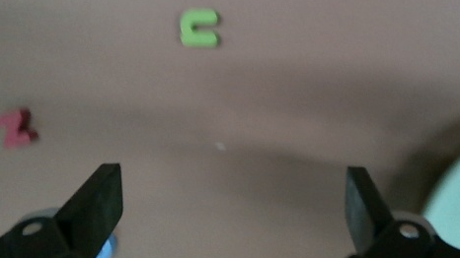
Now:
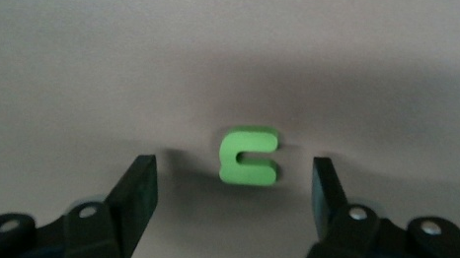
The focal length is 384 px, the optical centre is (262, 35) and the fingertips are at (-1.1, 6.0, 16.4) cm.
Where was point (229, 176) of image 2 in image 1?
[186, 39]
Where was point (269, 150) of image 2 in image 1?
[211, 21]
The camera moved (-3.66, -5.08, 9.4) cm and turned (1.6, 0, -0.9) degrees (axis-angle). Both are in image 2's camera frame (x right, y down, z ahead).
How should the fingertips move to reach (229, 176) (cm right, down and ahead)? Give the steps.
In image 1: (186, 39)
Lens distortion: small
Without the rotation = (186, 39) rotated by (-1.6, 0, 0.9) degrees = (186, 49)
Shift in y = 49 - 176 = -127 px
Pixels from centre = 49 - 35 = 14 px
Depth = (focal length · move down - pixels from centre · move ahead) / shift = (384 · (-5.08) - 14 · 9.4) / (-127) = (-1950.72 - 131.6) / (-127) = -2082.32 / (-127) = 16.4 cm
Right of the camera = (x - centre x) · depth / focal length = (229 - 262) · 16.4 / 384 = -1.4 cm
Down from the camera = (y - centre y) · depth / focal length = (176 - 35) · 16.4 / 384 = 6.0 cm
From the fingertips = (right, down, depth) - fingertips = (-1.4, 6.0, 16.4) - (-1.1, 6.0, 16.4) = (-0.3, 0.0, 0.0) cm
Between the fingers? yes
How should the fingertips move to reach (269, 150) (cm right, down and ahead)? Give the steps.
In image 1: (211, 21)
Lens distortion: small
Without the rotation = (211, 21) rotated by (-1.6, 0, 0.9) degrees = (211, 31)
Shift in y = 31 - 150 = -119 px
Pixels from centre = 31 - 35 = -4 px
Depth = (focal length · move down - pixels from centre · move ahead) / shift = (384 · (-5.08) - (-4) · 9.4) / (-119) = (-1950.72 - (-37.6)) / (-119) = -1913.12 / (-119) = 16.1 cm
Right of the camera = (x - centre x) · depth / focal length = (269 - 262) · 16.1 / 384 = 0.3 cm
Down from the camera = (y - centre y) · depth / focal length = (150 - 35) · 16.1 / 384 = 4.8 cm
From the fingertips = (right, down, depth) - fingertips = (0.3, 4.8, 16.1) - (-1.1, 6.0, 16.4) = (1.4, -1.2, -0.3) cm
Between the fingers? maybe
